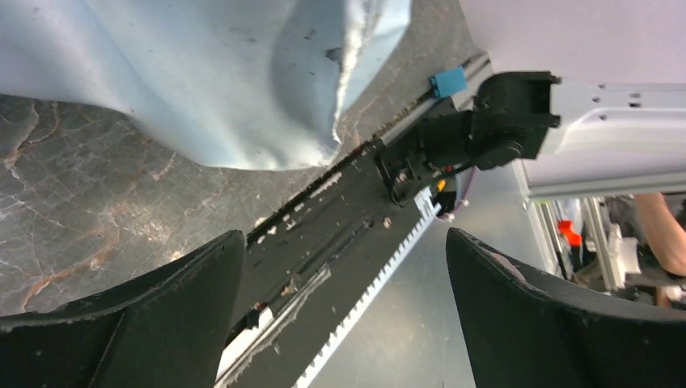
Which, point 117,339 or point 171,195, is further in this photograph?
point 171,195

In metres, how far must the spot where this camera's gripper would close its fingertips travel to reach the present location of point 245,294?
0.144

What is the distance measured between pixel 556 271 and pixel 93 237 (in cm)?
87.2

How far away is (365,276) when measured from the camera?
0.348m

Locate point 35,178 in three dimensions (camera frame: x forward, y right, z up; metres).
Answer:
(0.182, -0.165, 0.009)

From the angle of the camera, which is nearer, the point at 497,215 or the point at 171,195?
the point at 171,195

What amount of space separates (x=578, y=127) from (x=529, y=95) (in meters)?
0.052

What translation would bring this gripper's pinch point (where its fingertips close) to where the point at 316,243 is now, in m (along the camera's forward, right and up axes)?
(0.161, -0.026, -0.024)

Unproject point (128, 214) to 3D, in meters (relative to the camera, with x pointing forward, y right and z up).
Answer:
(0.211, -0.134, -0.012)

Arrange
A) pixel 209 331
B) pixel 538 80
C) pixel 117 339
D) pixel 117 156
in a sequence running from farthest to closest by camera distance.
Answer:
1. pixel 538 80
2. pixel 117 156
3. pixel 209 331
4. pixel 117 339

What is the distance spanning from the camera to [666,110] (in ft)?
0.976

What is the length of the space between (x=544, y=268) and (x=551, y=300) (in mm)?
771

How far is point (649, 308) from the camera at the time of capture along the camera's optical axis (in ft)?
0.232

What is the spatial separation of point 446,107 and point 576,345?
18.03 inches

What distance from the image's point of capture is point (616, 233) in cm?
109.4

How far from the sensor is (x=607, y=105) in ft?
1.018

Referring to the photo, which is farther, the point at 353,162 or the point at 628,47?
the point at 628,47

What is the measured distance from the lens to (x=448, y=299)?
1.498 feet

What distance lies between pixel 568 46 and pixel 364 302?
1.718ft

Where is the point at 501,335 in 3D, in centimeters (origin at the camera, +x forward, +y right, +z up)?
(9.6, 4.2, -3.9)

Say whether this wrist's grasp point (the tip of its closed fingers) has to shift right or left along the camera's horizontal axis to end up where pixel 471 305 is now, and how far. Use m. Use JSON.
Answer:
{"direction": "right", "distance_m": 0.044}

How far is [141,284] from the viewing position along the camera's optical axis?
8.9 cm

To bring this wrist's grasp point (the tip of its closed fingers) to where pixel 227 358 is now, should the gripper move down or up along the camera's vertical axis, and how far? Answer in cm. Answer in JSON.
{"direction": "down", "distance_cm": 9.6}

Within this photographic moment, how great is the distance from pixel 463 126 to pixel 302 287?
24.2cm

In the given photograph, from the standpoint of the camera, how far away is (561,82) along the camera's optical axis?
0.329 m

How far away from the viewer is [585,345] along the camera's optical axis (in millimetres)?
62

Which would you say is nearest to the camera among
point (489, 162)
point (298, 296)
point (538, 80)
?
point (298, 296)
